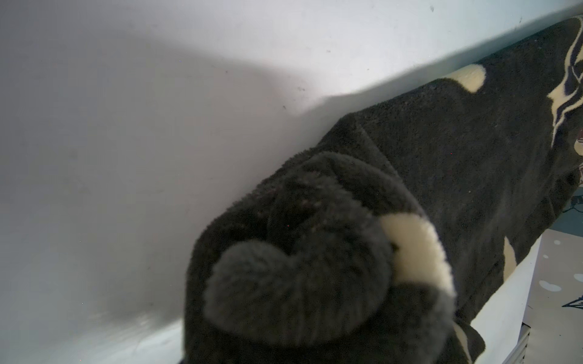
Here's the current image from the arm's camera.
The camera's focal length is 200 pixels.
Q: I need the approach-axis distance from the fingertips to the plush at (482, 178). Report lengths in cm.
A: Approx. 8.7 cm.
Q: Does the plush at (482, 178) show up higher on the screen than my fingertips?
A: Yes.
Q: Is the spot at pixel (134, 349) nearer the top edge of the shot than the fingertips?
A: No.
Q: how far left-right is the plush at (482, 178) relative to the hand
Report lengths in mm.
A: Roughly 160 mm to the right.
